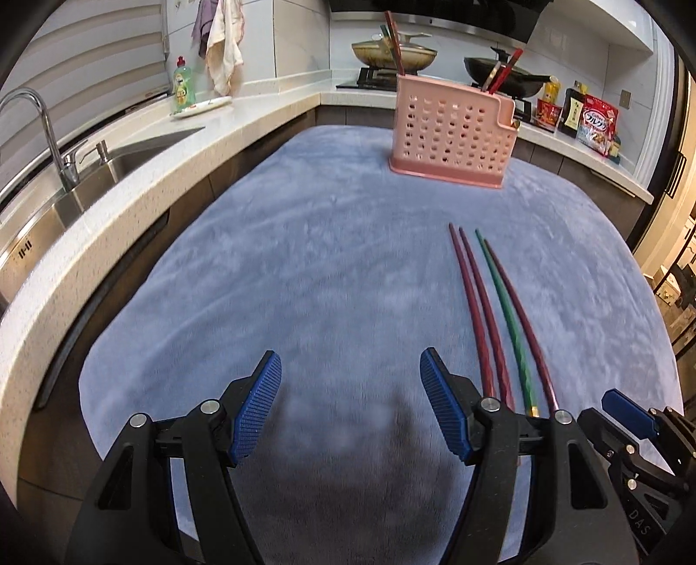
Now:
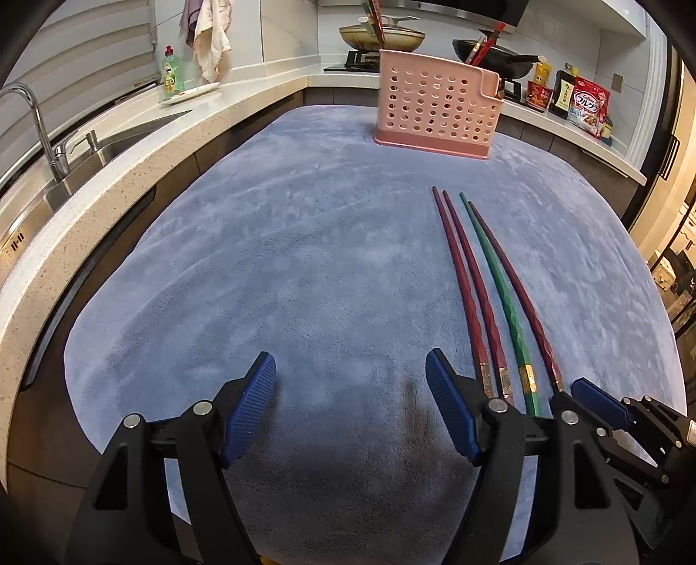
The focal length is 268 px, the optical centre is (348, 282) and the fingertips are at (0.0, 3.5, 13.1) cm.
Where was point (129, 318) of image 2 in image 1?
[147, 354]
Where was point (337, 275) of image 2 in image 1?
[358, 321]
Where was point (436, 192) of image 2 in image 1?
[453, 229]
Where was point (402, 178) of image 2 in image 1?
[419, 214]
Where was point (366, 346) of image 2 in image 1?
[386, 394]
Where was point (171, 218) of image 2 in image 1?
[186, 247]
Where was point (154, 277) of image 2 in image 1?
[171, 311]
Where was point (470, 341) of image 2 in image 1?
[482, 386]
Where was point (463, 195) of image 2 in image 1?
[479, 232]
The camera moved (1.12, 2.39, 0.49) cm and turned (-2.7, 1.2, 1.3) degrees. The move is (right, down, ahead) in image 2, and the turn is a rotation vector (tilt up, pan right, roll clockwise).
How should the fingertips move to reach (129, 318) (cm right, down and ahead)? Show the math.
Match in image 1: (147, 354)
Lens distortion: too large to triangulate
Estimated depth ≈ 15.4 cm
Right of the camera ≈ -16.9 cm
Down from the camera ≈ 2.8 cm
From the fingertips = (right, down, depth) - fingertips = (-16.9, 2.8, 15.4) - (0.0, 3.5, 13.1) = (-16.9, -0.7, 2.3) cm
Between the fingers? no
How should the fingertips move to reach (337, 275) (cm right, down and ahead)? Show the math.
Match in image 1: (358, 321)
Lens distortion: small
Corrected for the turn = (358, 321) rotated by (2.7, -1.2, -1.3) degrees = (353, 308)
Parallax in y = 308 - 275 = 33 px
Pixels from centre = 308 - 282 = 26 px
Depth = (focal length × move down - pixels from centre × move ahead) / parallax = (268 × 2.39 - 26 × 0.49) / 33 = (640.52 - 12.74) / 33 = 627.78 / 33 = 19.0 cm
Right of the camera = (x - centre x) × depth / focal length = (337 - 348) × 19.0 / 268 = -0.8 cm
Down from the camera = (y - centre y) × depth / focal length = (275 - 282) × 19.0 / 268 = -0.5 cm
From the fingertips = (right, down, depth) - fingertips = (-0.8, -0.5, 19.0) - (0.0, 3.5, 13.1) = (-0.8, -4.0, 5.9) cm
Between the fingers? no
